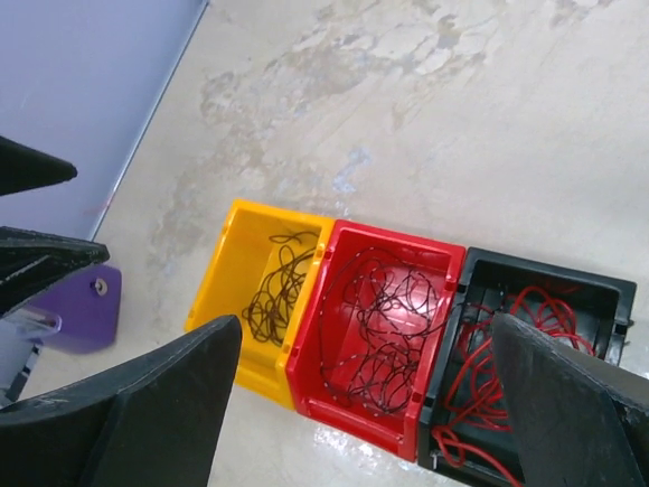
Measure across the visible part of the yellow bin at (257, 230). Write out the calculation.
Physical size ≈ 17.8 cm
Edge pixels: (235, 382), (274, 207)
Size in pixels = √((274 - 235)² + (382 - 207)²) = 179 px
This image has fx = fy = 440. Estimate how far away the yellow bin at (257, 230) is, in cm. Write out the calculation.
Depth = focal length · physical size / size in pixels = 440 · 17.8 / 179 = 43.8 cm
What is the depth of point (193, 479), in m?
0.110
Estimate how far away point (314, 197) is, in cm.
50.6
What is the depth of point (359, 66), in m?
0.533
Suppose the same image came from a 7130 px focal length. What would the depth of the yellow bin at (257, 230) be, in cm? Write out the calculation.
Depth = focal length · physical size / size in pixels = 7130 · 17.8 / 179 = 709.0 cm
